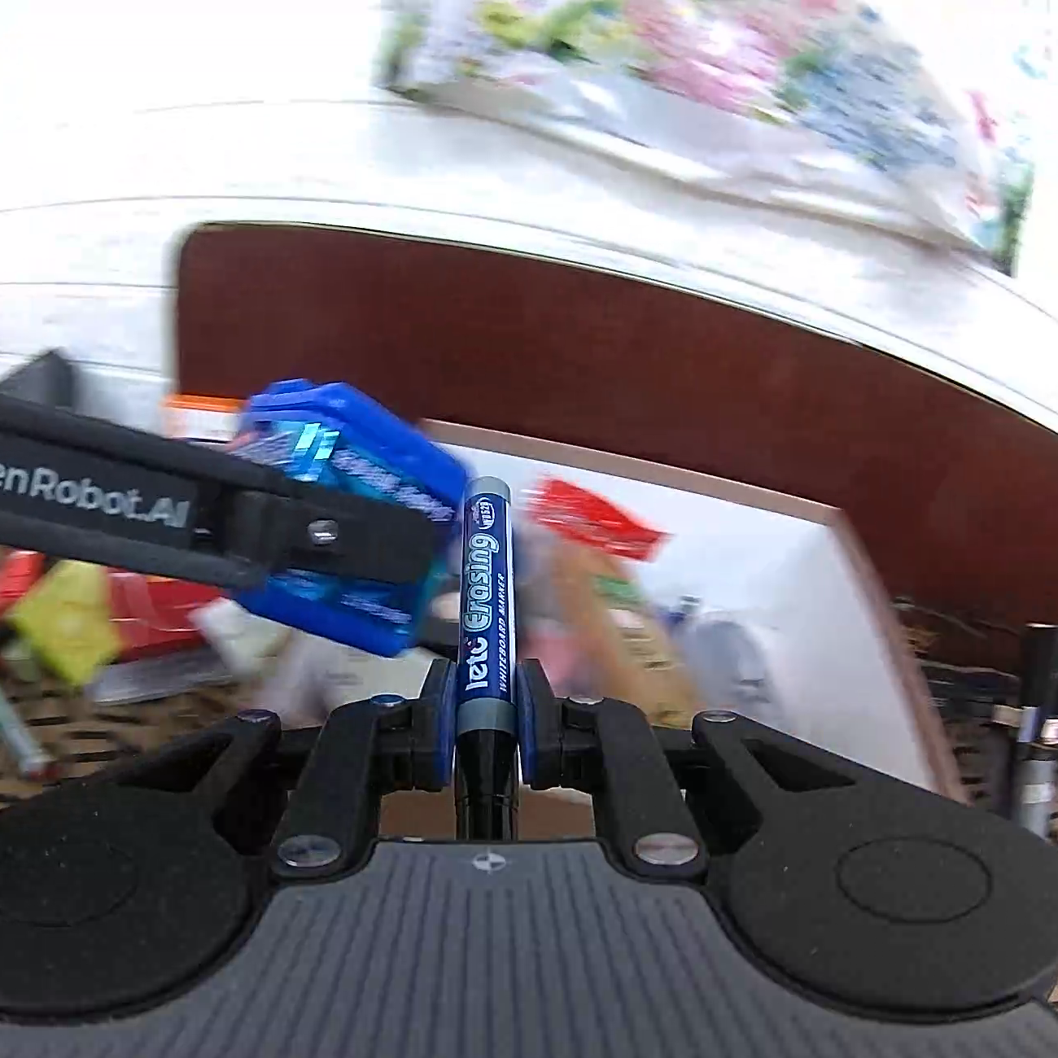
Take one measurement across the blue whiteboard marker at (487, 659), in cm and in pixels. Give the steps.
Actual span: about 1.2 cm
Endpoints: (457, 659), (516, 659)
Apparent span = 516 - 457 = 59 px
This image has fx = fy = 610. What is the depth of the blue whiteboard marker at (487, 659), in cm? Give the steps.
Distance from the camera = focal length * actual span / apparent span = 610 * 1.2 / 59 = 12.4 cm
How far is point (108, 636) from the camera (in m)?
0.328
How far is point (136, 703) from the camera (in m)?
0.317
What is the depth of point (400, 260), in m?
0.377
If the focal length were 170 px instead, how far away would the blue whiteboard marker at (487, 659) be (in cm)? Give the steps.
Distance from the camera = focal length * actual span / apparent span = 170 * 1.2 / 59 = 3.5 cm
